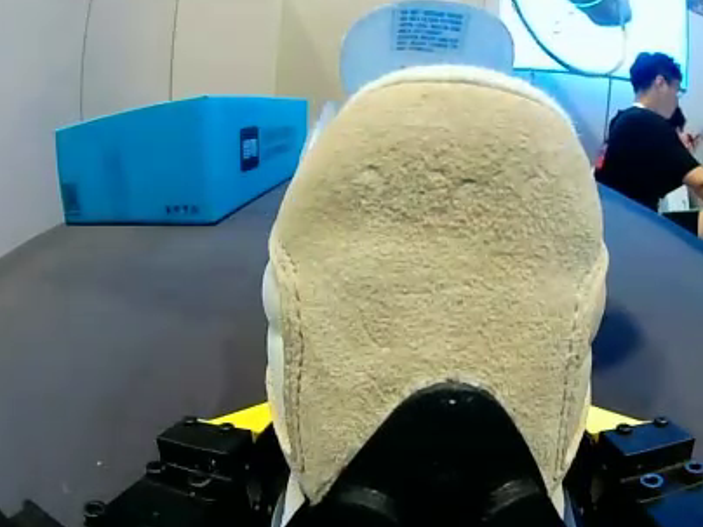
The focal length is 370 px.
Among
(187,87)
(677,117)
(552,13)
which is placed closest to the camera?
(677,117)

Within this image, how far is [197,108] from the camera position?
339 millimetres

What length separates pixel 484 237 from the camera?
0.202 ft

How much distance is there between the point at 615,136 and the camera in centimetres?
101.6

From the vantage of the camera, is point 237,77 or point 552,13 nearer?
point 552,13

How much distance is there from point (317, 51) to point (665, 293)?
263.4 cm

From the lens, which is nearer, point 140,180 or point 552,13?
point 140,180

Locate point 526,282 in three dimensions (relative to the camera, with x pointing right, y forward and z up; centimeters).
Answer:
(3.1, 6.1, -0.4)

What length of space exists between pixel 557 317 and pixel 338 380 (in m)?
0.043

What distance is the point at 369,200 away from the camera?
0.211 ft

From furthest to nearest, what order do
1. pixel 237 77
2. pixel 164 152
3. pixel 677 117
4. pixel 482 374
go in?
pixel 237 77 > pixel 677 117 > pixel 164 152 > pixel 482 374

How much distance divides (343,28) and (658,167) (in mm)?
2140

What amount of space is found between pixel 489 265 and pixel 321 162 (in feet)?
0.119

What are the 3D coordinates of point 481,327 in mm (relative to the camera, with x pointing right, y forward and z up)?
(23, 61, -12)

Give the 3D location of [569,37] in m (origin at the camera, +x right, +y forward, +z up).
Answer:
(1.029, 1.349, 1.162)

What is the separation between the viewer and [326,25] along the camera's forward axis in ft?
7.242

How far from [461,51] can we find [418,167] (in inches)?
4.30

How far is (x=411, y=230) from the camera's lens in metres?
0.063

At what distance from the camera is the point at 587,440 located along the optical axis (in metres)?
0.071

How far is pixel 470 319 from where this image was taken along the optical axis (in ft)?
0.203

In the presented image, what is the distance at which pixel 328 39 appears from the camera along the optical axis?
2.241m

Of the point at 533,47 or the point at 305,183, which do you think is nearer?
the point at 305,183

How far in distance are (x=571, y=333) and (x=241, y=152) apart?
440mm
